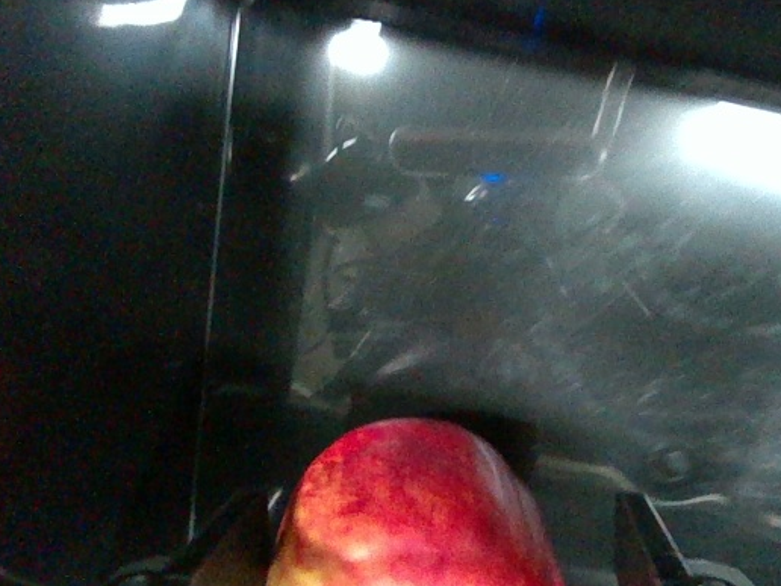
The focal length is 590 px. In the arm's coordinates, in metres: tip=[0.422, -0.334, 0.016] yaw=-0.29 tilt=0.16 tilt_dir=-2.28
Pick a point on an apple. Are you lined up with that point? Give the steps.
Apple: at (415, 554)
Going straight down, the gripper lands at: (450, 482)
Offset right in the picture ≈ 0.000 m
Offset up in the picture ≈ 0.021 m (measured in the arm's xy plane; from this camera angle, the point appears below the landing spot)
Picture right, in the arm's axes = (cos(yaw), sin(yaw)) = (cos(-0.29), sin(-0.29)) = (0.958, -0.286)
Picture up, in the arm's axes = (-sin(yaw), cos(yaw)) = (0.286, 0.958)
Move = offset right · picture right + offset up · picture up = 0.000 · (0.958, -0.286) + 0.021 · (0.286, 0.958) = (0.006, 0.020) m
Goal = tip + move = (0.422, -0.334) + (0.006, 0.020) = (0.428, -0.314) m
Length of the move = √(0.006² + 0.020²) = 0.021 m
Lined up (within 0.02 m)? 0.021 ≥ 0.02, so no
